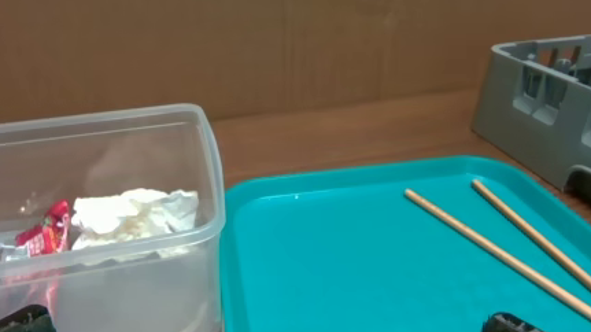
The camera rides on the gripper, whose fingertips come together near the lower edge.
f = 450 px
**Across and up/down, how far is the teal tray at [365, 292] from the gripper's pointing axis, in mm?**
70 to the right; 152 down

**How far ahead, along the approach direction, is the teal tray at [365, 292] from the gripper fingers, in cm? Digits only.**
18.6

